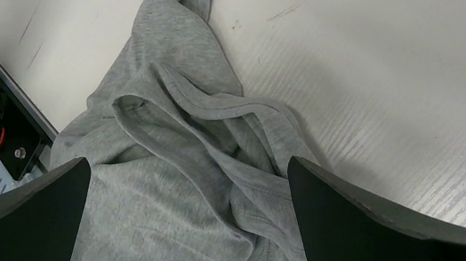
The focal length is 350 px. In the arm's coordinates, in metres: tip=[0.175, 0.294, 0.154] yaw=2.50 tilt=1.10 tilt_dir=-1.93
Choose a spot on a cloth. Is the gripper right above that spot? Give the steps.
Cloth: pixel (188, 240)
Going straight down, the gripper lands at: (252, 170)
Gap right in the image: about -0.072 m
Gap up in the image: about -0.055 m
Image right, in the arm's axes = (cos(yaw), sin(yaw)) = (cos(2.50), sin(2.50)) = (-0.801, 0.598)
Image up, in the arm's axes = (-sin(yaw), cos(yaw)) = (-0.598, -0.801)
Move = gap right * image right + gap up * image up = -0.072 * (-0.801, 0.598) + (-0.055) * (-0.598, -0.801) = (0.091, 0.001) m
Goal = tip + move = (0.175, 0.294) + (0.091, 0.001) = (0.266, 0.295) m
Distance to move = sqrt(0.091^2 + 0.001^2) = 0.091 m
Lined up (within 0.02 m)? 0.091 >= 0.02, so no
